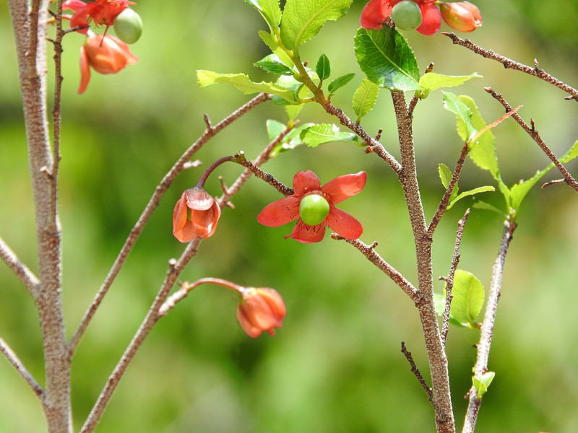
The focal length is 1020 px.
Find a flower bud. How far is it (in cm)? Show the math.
Position in the image: (261, 311)
Edges: (246, 332), (275, 291)
Size in the image = sqrt((275 - 246)^2 + (332 - 291)^2) = 50 px
Physical size ≈ 1.4 cm
Depth = focal length * physical size / size in the image = 1020 * 1.4 / 50 = 28.6 cm
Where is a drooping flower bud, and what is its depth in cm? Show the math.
Position in the image: (195, 215)
Edges: (183, 241), (206, 191)
Size in the image = sqrt((206 - 183)^2 + (241 - 191)^2) = 55 px
Physical size ≈ 1.3 cm
Depth = focal length * physical size / size in the image = 1020 * 1.3 / 55 = 24.1 cm
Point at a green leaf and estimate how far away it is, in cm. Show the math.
Position in the image: (243, 84)
Edges: (196, 74), (292, 94)
Size in the image = sqrt((292 - 196)^2 + (94 - 74)^2) = 98 px
Physical size ≈ 2.2 cm
Depth = focal length * physical size / size in the image = 1020 * 2.2 / 98 = 22.9 cm
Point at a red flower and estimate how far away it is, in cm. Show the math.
Position in the image: (326, 195)
Edges: (257, 219), (363, 187)
Size in the image = sqrt((363 - 257)^2 + (219 - 187)^2) = 111 px
Physical size ≈ 2.6 cm
Depth = focal length * physical size / size in the image = 1020 * 2.6 / 111 = 23.9 cm
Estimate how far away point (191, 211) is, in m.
0.242
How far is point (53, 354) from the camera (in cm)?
27.3
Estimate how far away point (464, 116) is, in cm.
24.3
